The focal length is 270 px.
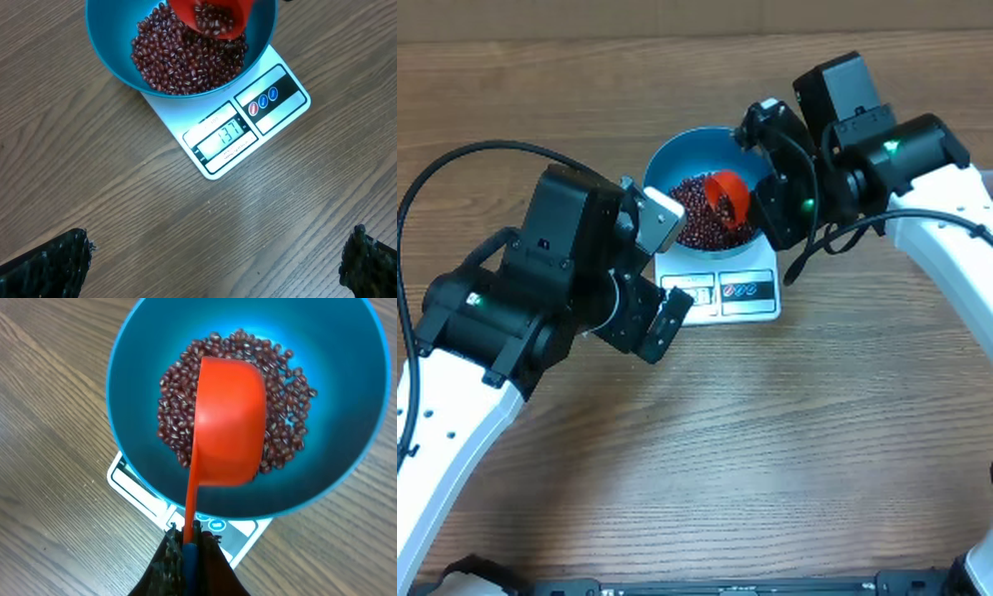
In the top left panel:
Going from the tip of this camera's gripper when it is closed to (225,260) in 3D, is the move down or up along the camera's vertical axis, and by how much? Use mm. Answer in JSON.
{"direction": "down", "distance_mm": 92}

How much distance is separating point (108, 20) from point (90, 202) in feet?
0.65

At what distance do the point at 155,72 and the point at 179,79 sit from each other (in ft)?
0.09

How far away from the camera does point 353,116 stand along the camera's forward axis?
308mm

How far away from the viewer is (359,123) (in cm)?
30.7

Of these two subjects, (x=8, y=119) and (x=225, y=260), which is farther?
(x=8, y=119)

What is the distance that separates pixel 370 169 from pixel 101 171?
31.8cm

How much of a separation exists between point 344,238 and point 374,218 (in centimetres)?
4.2

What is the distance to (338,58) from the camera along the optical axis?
31.9 centimetres

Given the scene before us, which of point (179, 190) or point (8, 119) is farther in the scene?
point (8, 119)

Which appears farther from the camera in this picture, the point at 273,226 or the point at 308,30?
the point at 308,30

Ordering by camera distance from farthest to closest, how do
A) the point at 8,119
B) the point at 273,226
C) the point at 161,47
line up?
the point at 8,119
the point at 273,226
the point at 161,47

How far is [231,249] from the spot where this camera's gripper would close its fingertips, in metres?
0.22

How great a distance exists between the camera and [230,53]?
274 millimetres

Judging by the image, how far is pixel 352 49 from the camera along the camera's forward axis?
0.32 m

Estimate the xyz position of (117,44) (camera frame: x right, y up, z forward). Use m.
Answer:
(-0.080, 0.104, 0.274)

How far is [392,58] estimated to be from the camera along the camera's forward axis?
313 millimetres

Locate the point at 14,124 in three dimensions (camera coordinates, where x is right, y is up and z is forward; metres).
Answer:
(-0.223, 0.030, 0.344)

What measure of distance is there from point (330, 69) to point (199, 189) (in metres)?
0.22

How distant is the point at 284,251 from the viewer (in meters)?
0.30

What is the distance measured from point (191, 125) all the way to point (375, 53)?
247 mm

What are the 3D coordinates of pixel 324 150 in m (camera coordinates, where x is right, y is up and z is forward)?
(0.150, -0.001, 0.306)

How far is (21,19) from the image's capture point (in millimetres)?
362

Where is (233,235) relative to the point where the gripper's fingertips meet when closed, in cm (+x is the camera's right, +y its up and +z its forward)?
(3.3, -6.4, 20.8)

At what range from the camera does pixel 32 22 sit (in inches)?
14.19

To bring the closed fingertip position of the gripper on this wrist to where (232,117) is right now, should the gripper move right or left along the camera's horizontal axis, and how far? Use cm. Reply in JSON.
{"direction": "right", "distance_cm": 3.2}

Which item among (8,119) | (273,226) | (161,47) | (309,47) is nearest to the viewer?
(161,47)
